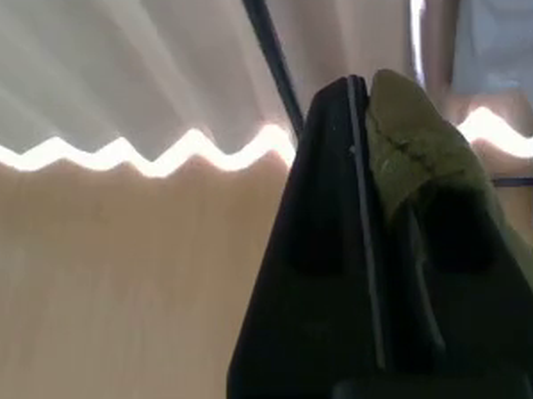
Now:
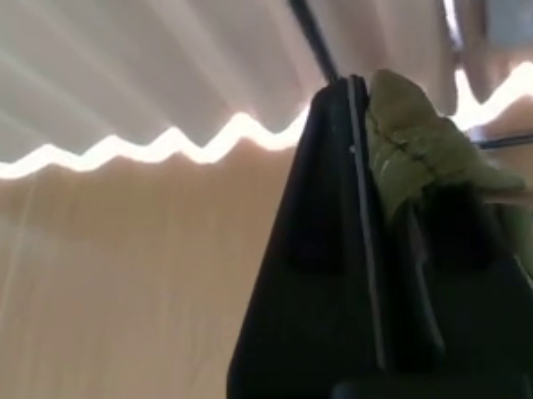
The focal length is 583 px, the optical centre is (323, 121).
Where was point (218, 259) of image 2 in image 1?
[158, 276]
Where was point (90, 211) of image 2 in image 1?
[27, 213]
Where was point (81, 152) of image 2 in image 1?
[22, 151]
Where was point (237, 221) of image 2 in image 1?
[182, 239]
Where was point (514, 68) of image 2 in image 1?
[471, 112]
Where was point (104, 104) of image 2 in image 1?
[53, 108]
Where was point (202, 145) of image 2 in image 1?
[151, 158]
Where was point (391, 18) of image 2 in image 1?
[358, 55]
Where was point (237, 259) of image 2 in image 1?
[179, 278]
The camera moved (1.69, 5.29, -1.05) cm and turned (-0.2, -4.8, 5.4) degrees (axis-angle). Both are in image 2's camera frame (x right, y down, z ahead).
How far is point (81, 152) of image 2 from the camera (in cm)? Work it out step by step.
Same point in image 1: (22, 151)
Lens distortion: small
With the camera's turn undone = (22, 151) rotated by (0.2, 4.8, -5.4) degrees = (85, 173)
Shift in y = 173 - 152 = 21 px
Pixels from centre = 173 - 121 = 52 px
Depth = (focal length * move down - pixels from centre * move ahead) / shift = (583 * 5.29 - 52 * (-1.05)) / 21 = (3084.07 - (-54.6)) / 21 = 3138.67 / 21 = 149.5 cm
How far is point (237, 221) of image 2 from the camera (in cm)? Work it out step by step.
Same point in image 1: (182, 239)
Lens distortion: small
With the camera's turn undone = (182, 239) rotated by (0.2, 4.8, -5.4) degrees = (244, 245)
Shift in y = 245 - 221 = 24 px
Pixels from centre = 245 - 121 = 124 px
Depth = (focal length * move down - pixels from centre * move ahead) / shift = (583 * 5.29 - 124 * (-1.05)) / 24 = (3084.07 - (-130.2)) / 24 = 3214.27 / 24 = 133.9 cm
